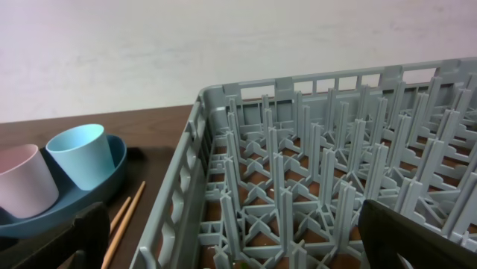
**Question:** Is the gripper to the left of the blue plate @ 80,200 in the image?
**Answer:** no

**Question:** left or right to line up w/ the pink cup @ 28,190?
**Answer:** Hmm, left.

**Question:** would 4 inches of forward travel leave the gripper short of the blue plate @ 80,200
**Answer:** yes

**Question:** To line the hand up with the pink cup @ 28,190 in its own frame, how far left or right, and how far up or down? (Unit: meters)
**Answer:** In the gripper's own frame, pointing the fingers straight at the pink cup @ 28,190 calls for a shift of 0.274 meters to the left and 0.127 meters down.

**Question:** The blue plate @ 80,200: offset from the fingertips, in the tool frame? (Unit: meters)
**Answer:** It's 0.194 meters to the left, 0.127 meters down and 0.161 meters forward in the gripper's frame.

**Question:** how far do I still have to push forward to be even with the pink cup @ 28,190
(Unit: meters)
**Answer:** 0.182 meters from the fingertips.

